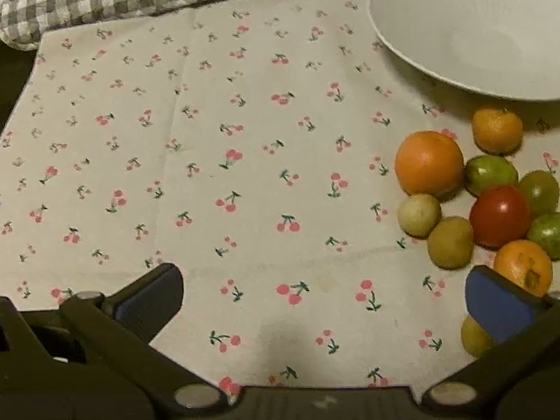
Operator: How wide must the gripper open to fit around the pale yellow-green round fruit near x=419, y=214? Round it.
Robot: About 0.02 m
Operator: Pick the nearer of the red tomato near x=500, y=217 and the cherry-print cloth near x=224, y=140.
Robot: The red tomato
